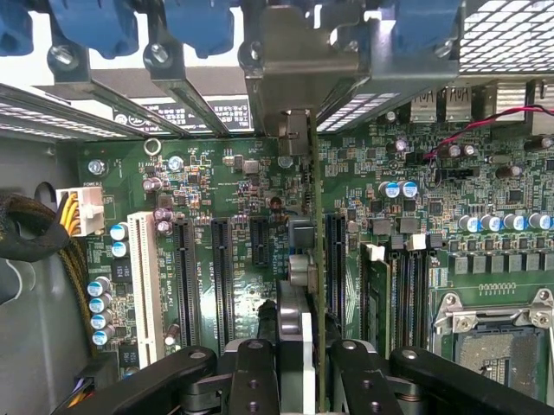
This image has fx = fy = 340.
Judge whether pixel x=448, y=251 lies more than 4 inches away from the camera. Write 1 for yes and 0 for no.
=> 1
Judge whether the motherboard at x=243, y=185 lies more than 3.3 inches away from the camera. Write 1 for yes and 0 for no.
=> 1
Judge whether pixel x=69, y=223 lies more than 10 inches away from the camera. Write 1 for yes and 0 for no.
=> 0
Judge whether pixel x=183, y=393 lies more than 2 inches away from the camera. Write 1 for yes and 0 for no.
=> 1
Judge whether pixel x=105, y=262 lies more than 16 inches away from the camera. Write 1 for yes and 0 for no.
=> 0
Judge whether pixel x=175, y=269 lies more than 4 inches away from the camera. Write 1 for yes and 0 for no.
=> 1
